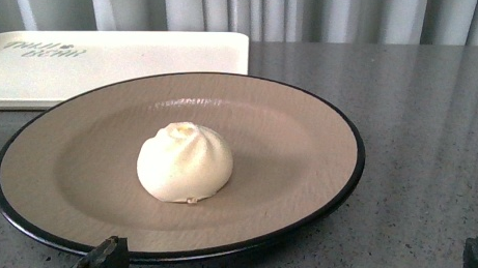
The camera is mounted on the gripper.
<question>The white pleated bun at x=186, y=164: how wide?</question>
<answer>~5.7 cm</answer>
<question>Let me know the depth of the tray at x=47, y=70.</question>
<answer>~52.4 cm</answer>
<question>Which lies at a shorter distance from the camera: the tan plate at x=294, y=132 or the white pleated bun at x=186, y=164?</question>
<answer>The white pleated bun</answer>
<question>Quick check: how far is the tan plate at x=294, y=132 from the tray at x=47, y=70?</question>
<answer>~38.0 cm</answer>
